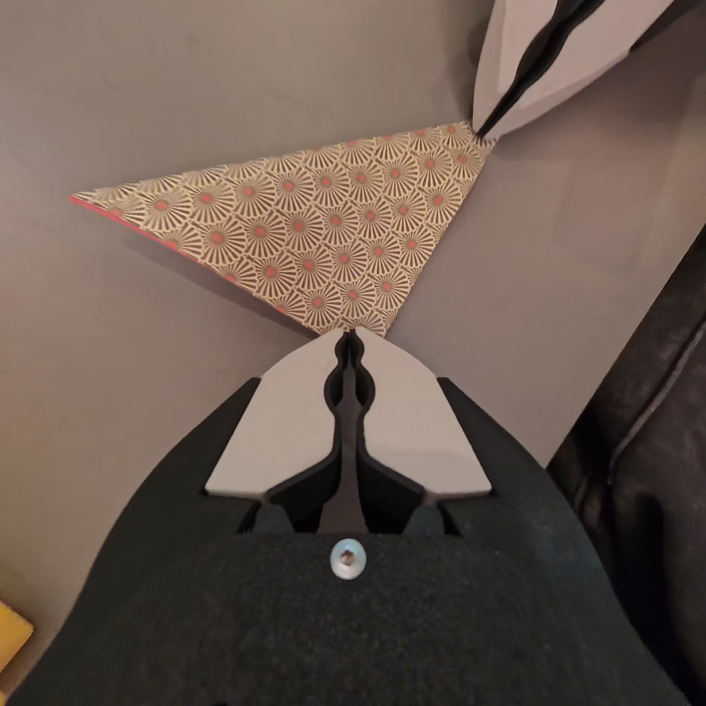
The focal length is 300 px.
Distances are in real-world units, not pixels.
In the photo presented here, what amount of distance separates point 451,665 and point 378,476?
1.28 inches

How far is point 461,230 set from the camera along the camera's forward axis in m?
0.156

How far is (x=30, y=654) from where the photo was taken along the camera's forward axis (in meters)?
0.144

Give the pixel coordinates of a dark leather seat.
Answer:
(630, 420)

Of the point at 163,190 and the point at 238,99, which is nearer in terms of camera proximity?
the point at 163,190

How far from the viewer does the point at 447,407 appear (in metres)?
0.084

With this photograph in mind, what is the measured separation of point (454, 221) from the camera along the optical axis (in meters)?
0.156

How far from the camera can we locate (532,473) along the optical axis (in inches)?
2.62

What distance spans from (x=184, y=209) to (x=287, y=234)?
43 millimetres

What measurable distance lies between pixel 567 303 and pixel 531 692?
0.167 metres

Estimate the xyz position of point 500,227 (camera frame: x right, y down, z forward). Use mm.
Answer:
(78, -67, 157)

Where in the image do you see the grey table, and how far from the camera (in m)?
(153,95), 0.152 m

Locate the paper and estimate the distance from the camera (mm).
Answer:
(336, 229), 146 mm

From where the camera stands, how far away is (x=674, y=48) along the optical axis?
16.2 cm

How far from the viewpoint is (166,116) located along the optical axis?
15.2 cm

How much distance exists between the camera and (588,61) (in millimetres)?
122

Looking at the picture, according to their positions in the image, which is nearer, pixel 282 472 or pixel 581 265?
pixel 282 472

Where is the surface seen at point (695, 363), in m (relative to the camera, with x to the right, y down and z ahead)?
(0.203, 0.006, 0.176)

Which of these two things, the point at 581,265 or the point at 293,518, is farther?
the point at 581,265

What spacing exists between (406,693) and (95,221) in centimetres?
20.8
